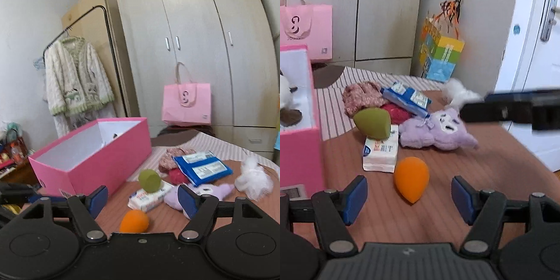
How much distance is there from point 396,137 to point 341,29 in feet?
2.979

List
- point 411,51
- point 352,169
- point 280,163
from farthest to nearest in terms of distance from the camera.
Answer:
point 411,51 → point 352,169 → point 280,163

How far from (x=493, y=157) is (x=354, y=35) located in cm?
97.1

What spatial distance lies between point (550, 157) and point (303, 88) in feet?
4.430

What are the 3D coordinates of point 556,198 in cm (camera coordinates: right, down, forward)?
(20.5, 8.9, 29.3)

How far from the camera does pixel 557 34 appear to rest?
728 mm

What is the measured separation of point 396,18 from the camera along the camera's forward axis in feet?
3.558

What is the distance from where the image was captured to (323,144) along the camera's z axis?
308 mm

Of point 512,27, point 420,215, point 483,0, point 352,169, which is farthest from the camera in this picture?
point 483,0

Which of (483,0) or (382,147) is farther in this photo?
(483,0)

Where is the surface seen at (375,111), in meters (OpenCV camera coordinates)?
(-0.058, -0.037, 0.298)

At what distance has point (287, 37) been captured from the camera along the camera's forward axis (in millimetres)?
756

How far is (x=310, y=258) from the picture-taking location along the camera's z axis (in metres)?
0.053

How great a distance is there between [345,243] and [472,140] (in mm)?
276

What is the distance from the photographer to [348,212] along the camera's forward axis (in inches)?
4.02

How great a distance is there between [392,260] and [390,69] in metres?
1.280

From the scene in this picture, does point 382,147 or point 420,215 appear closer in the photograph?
point 420,215

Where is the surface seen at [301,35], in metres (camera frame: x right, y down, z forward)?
(-0.486, -0.429, 0.782)

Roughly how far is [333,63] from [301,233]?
40.86 inches

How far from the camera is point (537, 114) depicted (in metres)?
0.128

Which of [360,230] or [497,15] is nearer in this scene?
[360,230]

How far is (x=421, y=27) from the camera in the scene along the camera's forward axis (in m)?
1.156

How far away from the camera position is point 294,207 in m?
0.086
